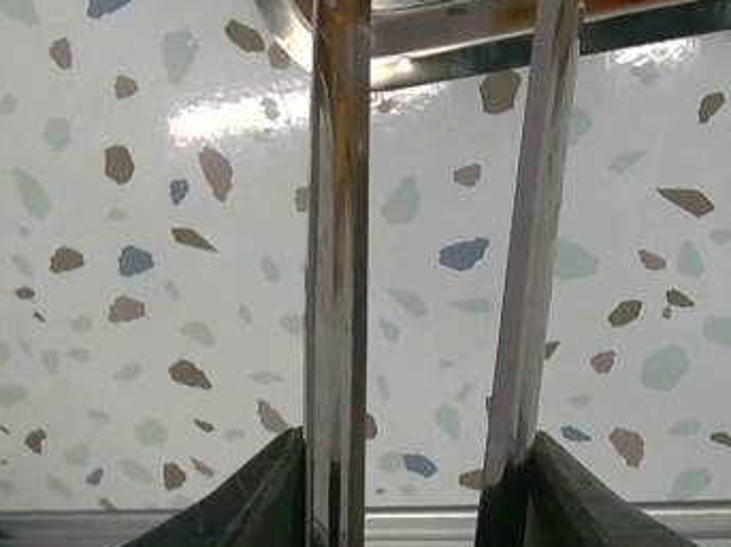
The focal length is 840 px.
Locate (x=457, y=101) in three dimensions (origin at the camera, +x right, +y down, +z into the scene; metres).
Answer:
(0.030, -0.055, 0.272)

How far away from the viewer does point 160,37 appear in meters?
0.291

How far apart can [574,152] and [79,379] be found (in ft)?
0.811

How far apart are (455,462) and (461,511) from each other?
0.030 meters

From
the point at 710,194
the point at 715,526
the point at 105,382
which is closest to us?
the point at 710,194

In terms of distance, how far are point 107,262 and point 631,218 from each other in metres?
0.206

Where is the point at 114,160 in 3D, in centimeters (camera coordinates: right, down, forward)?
(-9.2, -4.1, 32.1)

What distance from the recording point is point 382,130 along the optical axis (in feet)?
0.933

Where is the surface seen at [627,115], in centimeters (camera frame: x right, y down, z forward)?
(8.1, -4.8, 25.8)

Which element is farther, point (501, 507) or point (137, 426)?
point (137, 426)

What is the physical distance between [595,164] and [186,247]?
0.520 ft

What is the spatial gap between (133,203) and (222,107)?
5.9cm

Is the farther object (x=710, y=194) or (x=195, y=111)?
(x=195, y=111)

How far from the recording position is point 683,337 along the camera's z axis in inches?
11.41

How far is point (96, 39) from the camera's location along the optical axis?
29.8 centimetres

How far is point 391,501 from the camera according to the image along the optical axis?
1.225 ft

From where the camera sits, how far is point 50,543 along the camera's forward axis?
1.522ft

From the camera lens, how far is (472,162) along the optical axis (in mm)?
281

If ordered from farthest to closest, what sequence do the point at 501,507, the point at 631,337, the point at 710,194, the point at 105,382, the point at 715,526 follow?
1. the point at 105,382
2. the point at 715,526
3. the point at 631,337
4. the point at 710,194
5. the point at 501,507

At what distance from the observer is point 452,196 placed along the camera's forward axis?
289 millimetres

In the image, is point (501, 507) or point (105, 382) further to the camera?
point (105, 382)

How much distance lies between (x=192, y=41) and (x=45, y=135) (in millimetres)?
76

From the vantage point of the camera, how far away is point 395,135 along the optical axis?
0.284 m
